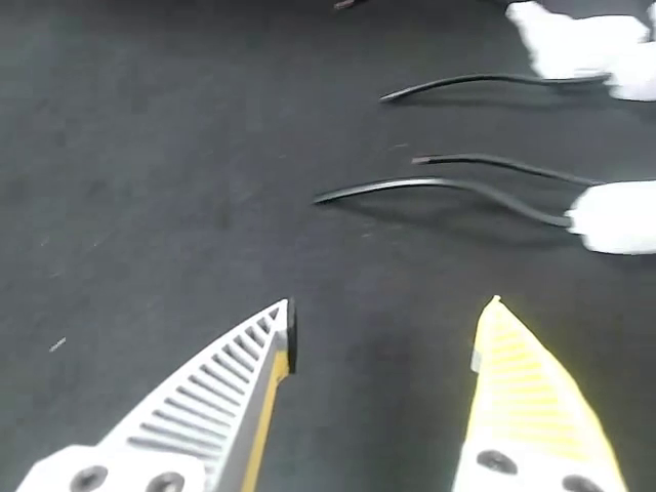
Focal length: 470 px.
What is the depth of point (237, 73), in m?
0.271
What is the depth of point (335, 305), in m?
0.205
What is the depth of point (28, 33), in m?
0.281
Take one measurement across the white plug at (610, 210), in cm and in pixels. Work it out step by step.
Real size ≈ 3.5 cm
Edges: (610, 183), (610, 253)
Apparent size = 253 - 183 = 70 px
